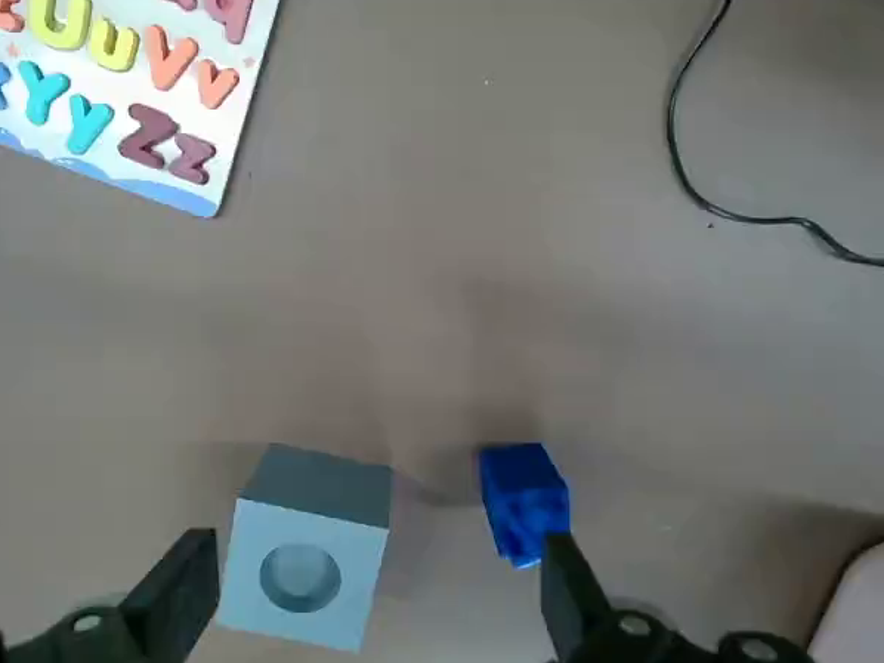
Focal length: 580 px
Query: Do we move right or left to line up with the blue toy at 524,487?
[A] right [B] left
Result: A
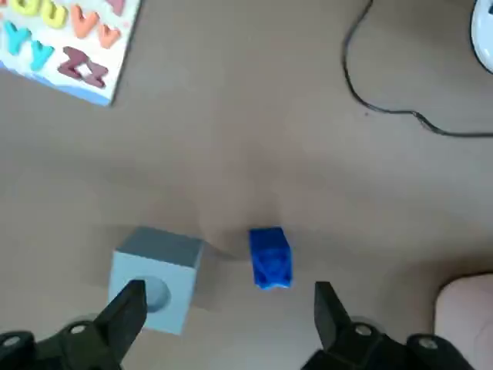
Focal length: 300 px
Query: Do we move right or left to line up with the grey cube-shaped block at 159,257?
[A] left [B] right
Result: A
